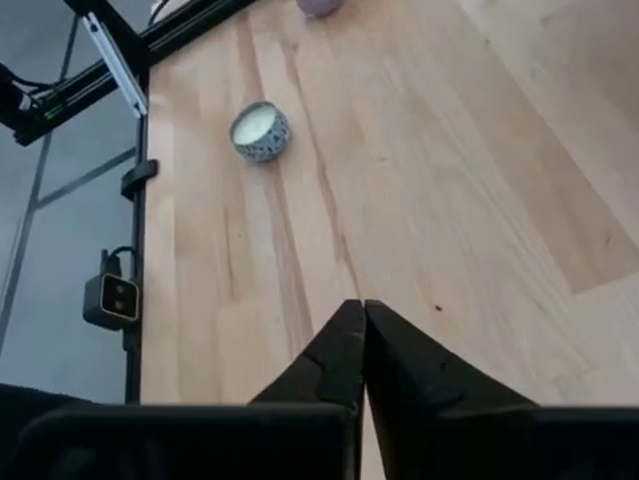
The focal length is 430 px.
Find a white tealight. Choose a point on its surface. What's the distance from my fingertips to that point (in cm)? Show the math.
Where the fingertips would meet: pixel (360, 316), depth ≈ 10.9 cm
White tealight: pixel (254, 124), depth ≈ 45.6 cm
Ahead = object depth − fingertip depth = 45.6 − 10.9 = 34.7 cm
Right of the fingertips ≈ -7.7 cm
Down from the fingertips ≈ -14.3 cm
Total distance = √(ahead² + right² + down²) = √(34.7² + (-7.7)² + (-14.3)²) = 38.3 cm
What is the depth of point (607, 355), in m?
0.262
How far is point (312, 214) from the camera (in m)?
0.411
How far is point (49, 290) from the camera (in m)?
2.063
